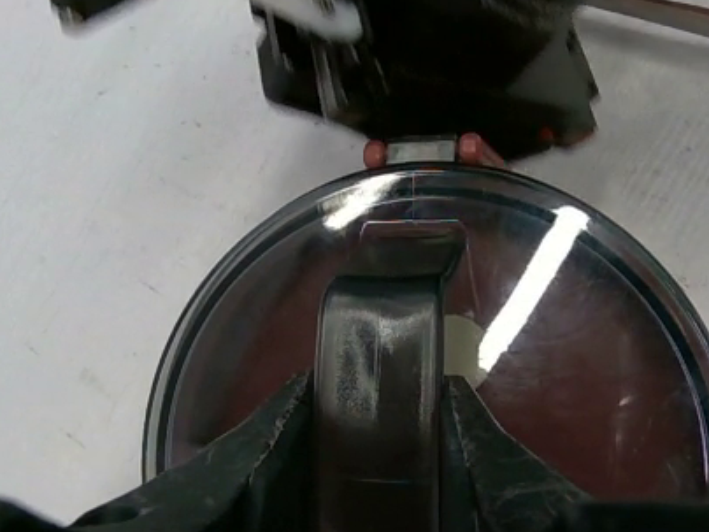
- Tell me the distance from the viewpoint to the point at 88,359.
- 14.1 in
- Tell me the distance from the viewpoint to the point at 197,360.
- 6.9 in
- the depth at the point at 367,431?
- 4.9 in
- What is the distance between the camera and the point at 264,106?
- 13.6 in
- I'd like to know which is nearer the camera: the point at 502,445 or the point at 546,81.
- The point at 502,445
